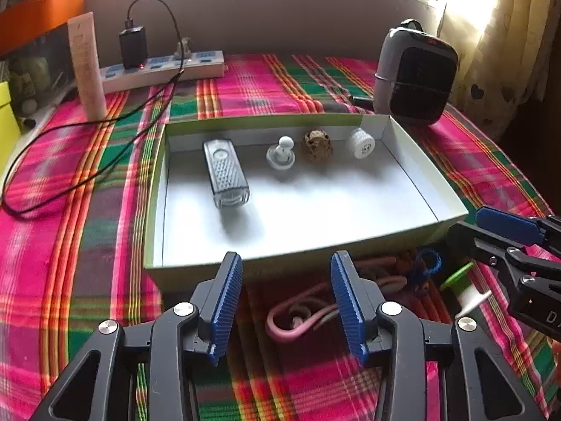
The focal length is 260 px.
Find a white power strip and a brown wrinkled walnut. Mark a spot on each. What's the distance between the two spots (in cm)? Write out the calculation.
White power strip: pixel (204, 64), depth ~ 36.1 cm
Brown wrinkled walnut: pixel (318, 149), depth ~ 23.6 cm
Gap across the image ~ 22.3 cm
Depth gap = 36.1 - 23.6 = 12.5 cm
Straight-line distance = sqrt(gap across the image**2 + depth gap**2) = sqrt(22.3**2 + 12.5**2) = 25.6 cm
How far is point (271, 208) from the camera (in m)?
0.207
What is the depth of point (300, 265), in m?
0.156
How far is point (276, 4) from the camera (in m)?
0.476
